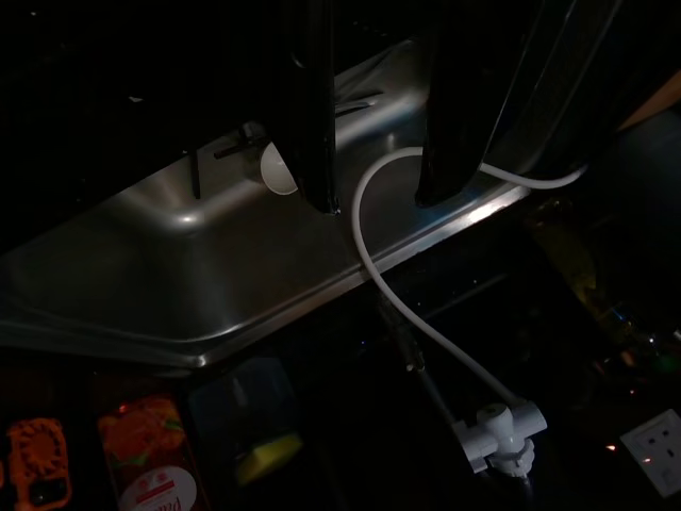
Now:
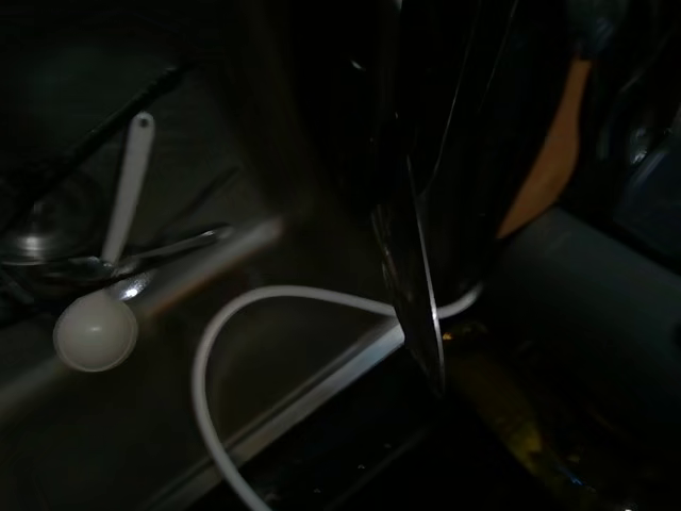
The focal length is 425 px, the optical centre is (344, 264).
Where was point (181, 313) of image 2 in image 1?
[337, 161]
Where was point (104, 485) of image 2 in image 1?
[288, 273]
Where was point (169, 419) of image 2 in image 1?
[331, 236]
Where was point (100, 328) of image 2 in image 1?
[283, 163]
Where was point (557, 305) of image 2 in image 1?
[644, 189]
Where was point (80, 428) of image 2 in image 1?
[266, 234]
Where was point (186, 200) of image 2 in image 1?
[361, 69]
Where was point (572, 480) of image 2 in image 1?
[612, 316]
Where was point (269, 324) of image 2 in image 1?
[407, 177]
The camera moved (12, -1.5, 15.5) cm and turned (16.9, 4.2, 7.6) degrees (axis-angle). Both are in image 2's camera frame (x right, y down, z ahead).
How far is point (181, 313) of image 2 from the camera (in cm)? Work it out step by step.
Match in image 1: (337, 161)
Lens distortion: small
Corrected for the turn = (337, 161) rotated by (-16.9, -4.2, -7.6) degrees = (301, 292)
Disparity in x = 301 - 181 = 120 px
Pixels from centre = 301 - 344 = -43 px
Depth = (focal length * move right - pixels from centre * move ahead) / disparity = (425 * 12 - (-43) * 15.5) / 120 = (5100 - (-666.5)) / 120 = 5766.5 / 120 = 48.1 cm
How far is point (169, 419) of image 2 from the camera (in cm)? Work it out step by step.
Match in image 1: (331, 236)
Lens distortion: small
Corrected for the turn = (331, 236) rotated by (-16.9, -4.2, -7.6) degrees = (304, 367)
Disparity in x = 304 - 169 = 135 px
Pixels from centre = 304 - 344 = -40 px
Depth = (focal length * move right - pixels from centre * move ahead) / disparity = (425 * 12 - (-40) * 15.5) / 135 = (5100 - (-620)) / 135 = 5720 / 135 = 42.4 cm
